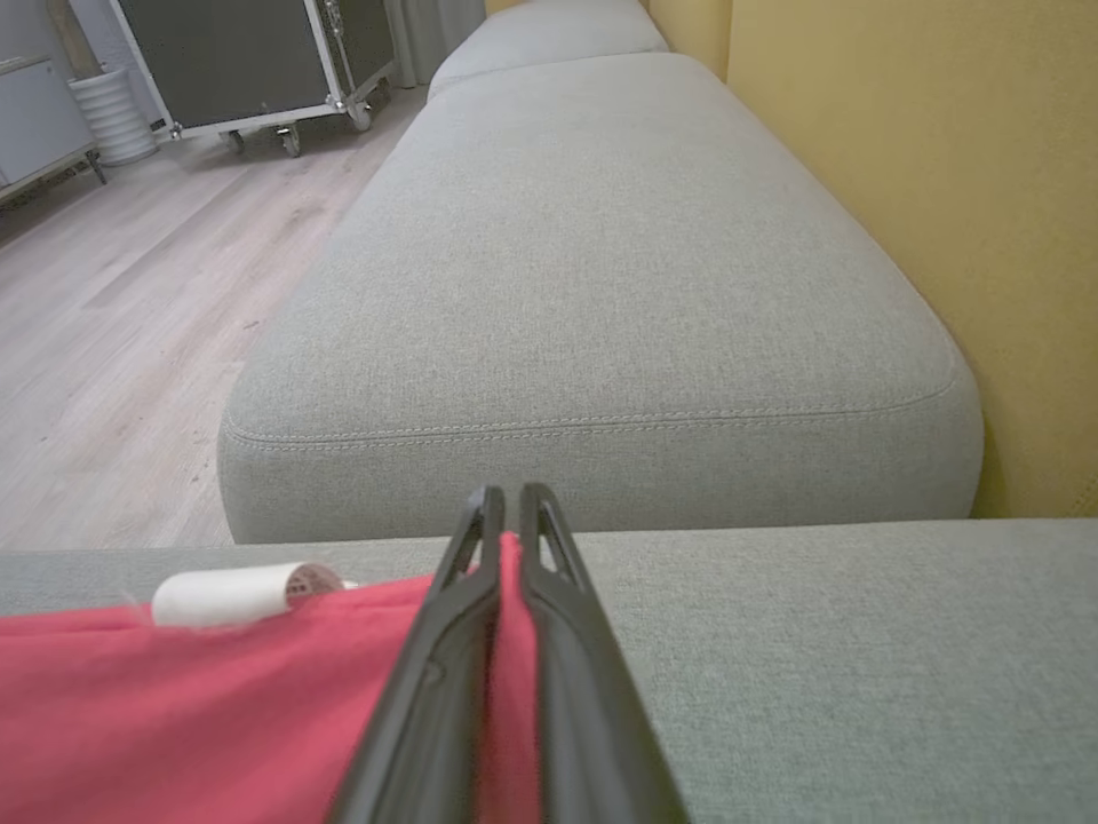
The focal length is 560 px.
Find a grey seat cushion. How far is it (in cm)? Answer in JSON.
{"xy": [603, 316], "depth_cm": 39.8}
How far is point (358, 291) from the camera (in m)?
0.478
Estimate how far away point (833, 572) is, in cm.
23.2
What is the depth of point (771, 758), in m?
0.172
